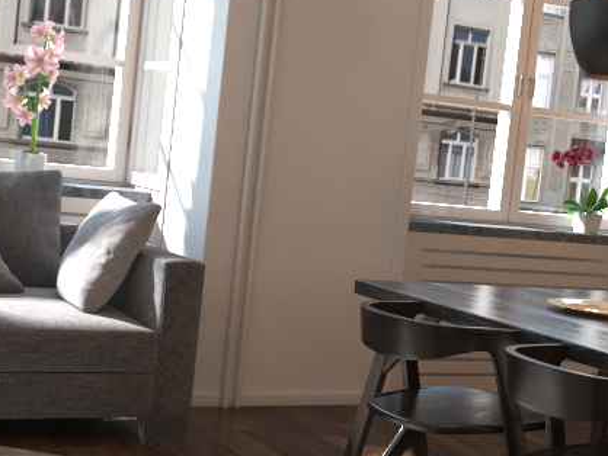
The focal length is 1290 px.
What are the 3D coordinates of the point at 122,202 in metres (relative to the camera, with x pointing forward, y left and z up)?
(4.81, 0.67, 0.09)

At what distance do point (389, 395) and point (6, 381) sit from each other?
1301 mm

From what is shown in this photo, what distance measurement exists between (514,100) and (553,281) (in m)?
0.87

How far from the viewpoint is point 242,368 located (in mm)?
5240

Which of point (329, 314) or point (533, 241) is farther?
point (533, 241)

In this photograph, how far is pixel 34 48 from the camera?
5.43m

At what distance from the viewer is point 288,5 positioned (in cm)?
520

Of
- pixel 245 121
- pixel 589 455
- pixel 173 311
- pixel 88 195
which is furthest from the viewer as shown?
pixel 88 195

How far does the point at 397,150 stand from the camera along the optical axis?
5.51m

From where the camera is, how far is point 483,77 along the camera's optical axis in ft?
175

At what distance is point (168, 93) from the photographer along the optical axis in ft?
18.3

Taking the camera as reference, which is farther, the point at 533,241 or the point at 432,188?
the point at 432,188

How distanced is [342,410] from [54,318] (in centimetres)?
151

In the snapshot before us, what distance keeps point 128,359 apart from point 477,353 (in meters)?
1.97

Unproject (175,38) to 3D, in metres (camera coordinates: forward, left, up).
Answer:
(5.54, 0.55, 0.81)

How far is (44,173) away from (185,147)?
0.59 m

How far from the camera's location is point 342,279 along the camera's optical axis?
17.9ft

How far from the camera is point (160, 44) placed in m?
29.8

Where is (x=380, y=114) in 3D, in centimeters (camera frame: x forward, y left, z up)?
(545, -33, 48)

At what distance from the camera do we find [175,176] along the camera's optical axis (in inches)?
215

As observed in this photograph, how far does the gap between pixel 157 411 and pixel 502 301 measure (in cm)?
130

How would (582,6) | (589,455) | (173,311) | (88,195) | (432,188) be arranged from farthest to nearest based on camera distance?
(432,188) > (88,195) > (173,311) > (582,6) > (589,455)
